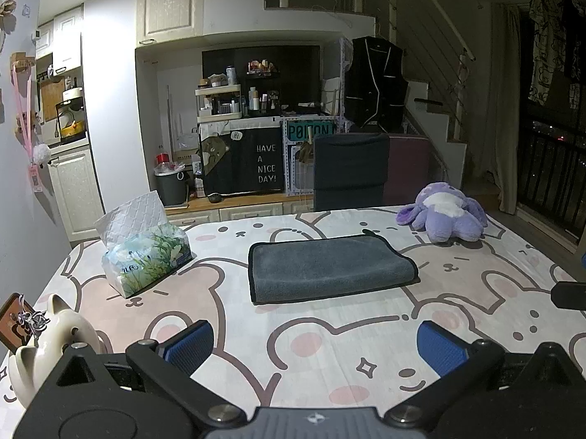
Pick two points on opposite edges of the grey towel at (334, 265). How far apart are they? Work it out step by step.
Real size: about 31.0 cm
Opposite edges: (248, 276), (408, 257)
Size in pixels = sqrt((408 - 248)^2 + (276 - 257)^2) = 161 px
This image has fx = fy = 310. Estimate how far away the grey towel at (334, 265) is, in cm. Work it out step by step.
Depth = focal length * real size / size in pixels = 310 * 31.0 / 161 = 59.7 cm
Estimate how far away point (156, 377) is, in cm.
7.3
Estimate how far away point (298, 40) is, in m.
2.04
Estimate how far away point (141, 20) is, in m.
1.40
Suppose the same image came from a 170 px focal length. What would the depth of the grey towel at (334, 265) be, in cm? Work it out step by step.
Depth = focal length * real size / size in pixels = 170 * 31.0 / 161 = 32.7 cm
